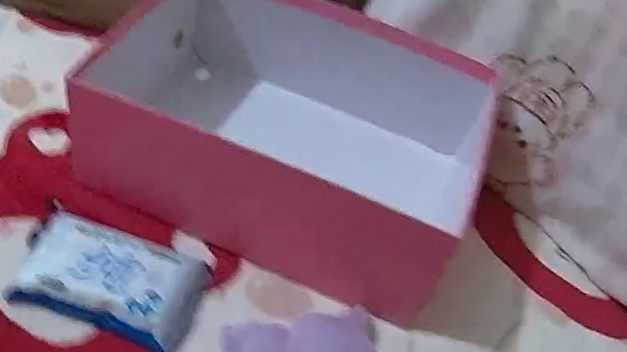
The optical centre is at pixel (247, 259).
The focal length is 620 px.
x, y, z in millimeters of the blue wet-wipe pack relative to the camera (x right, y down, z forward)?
[-96, 10, 414]
